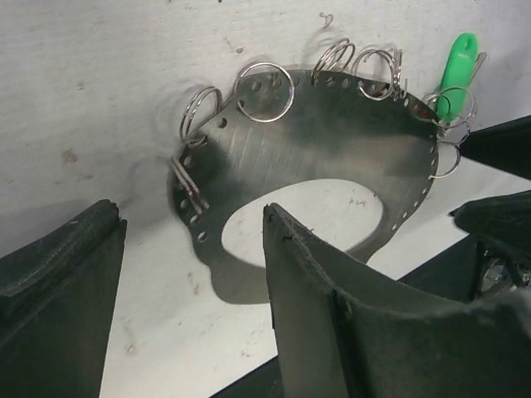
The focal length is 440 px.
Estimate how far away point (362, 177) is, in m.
0.228
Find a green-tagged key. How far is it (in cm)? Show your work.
Position in the image: (465, 47)
Opposite edges: (446, 121), (468, 32)
Size in the image = √((468 - 446)² + (121 - 32)²) = 92 px
Physical size ≈ 4.9 cm
Distance from the camera = focal length · physical size / size in the image = 440 · 4.9 / 92 = 23.4 cm
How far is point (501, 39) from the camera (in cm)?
25.6
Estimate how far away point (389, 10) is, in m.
0.198
